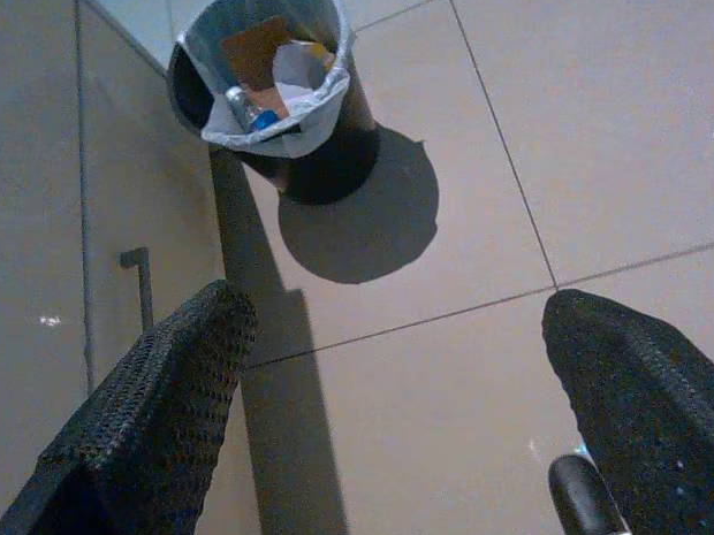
the point at (118,235) z-depth - 20.2 inches
the point at (390,339) distance from lens - 28.9 inches
can see the blue-capped bottle - True
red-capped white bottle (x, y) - Can't see any red-capped white bottle
